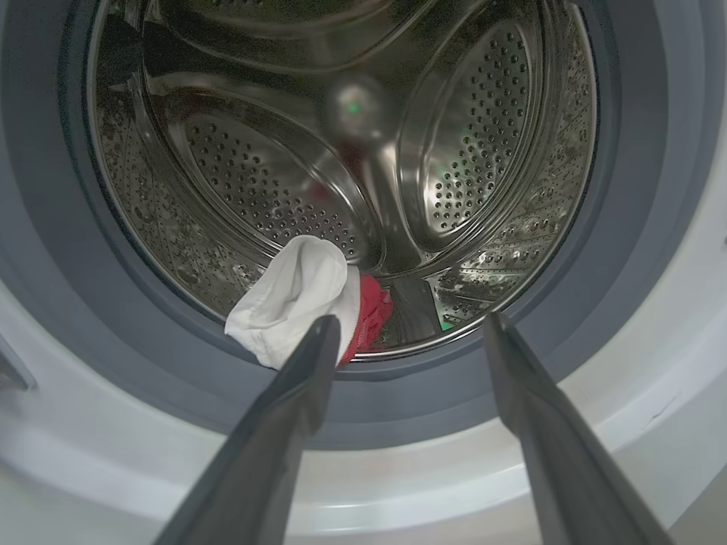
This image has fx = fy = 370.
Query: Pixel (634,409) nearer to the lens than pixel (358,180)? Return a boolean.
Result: True
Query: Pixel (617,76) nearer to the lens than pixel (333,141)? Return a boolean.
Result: True
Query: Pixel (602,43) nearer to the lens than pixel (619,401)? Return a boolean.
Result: True
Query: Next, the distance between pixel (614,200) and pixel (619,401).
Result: Just about 14.7cm.
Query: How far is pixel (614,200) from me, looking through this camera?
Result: About 18.0cm from the camera.
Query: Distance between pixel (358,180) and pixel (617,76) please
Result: Approximately 35.7cm.
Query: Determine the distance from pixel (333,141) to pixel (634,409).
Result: Just about 40.7cm.
